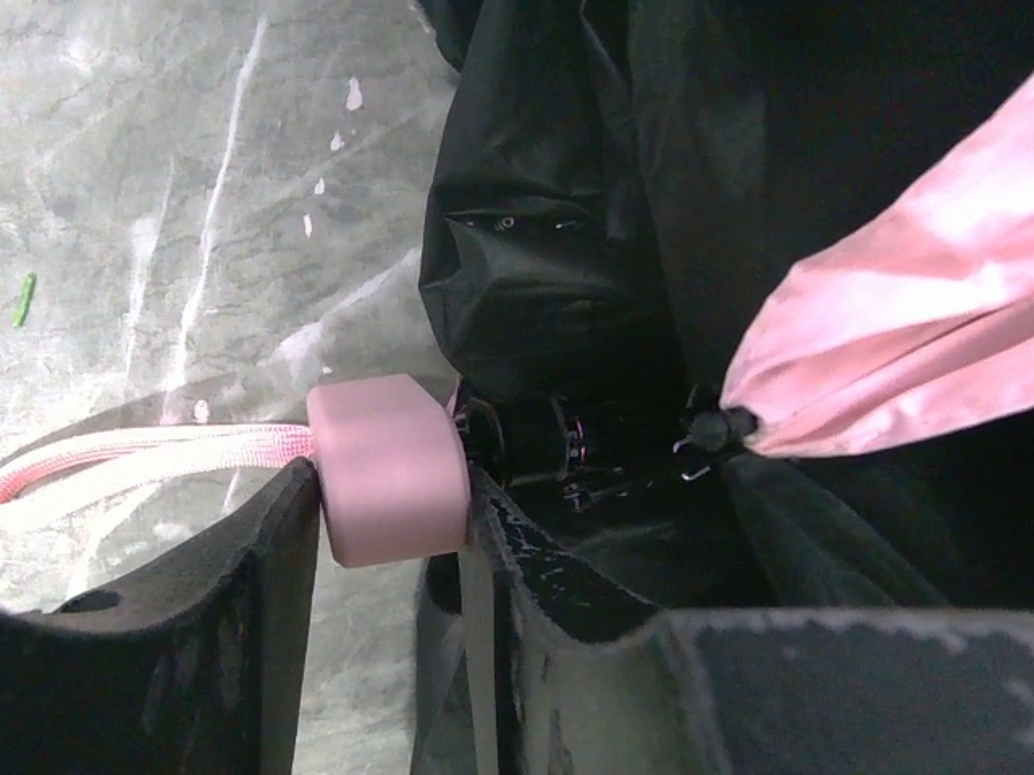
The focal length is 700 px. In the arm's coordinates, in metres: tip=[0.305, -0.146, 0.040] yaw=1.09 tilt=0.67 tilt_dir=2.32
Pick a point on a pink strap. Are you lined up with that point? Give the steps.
Pink strap: at (931, 330)
Spot straight below the gripper: (394, 473)
Gap right in the image ≈ 0.086 m
Gap up in the image ≈ 0.036 m
Image right, in the arm's axes = (cos(yaw), sin(yaw)) = (cos(1.09), sin(1.09)) = (0.462, 0.887)
Image up, in the arm's axes = (-sin(yaw), cos(yaw)) = (-0.887, 0.462)
Move = gap right * image right + gap up * image up = 0.086 * (0.462, 0.887) + 0.036 * (-0.887, 0.462) = (0.008, 0.093) m
New position = tip + move = (0.305, -0.146) + (0.008, 0.093) = (0.313, -0.053) m
Distance to move = sqrt(0.008^2 + 0.093^2) = 0.093 m
Lined up (within 0.02 m)? 0.093 >= 0.02, so no
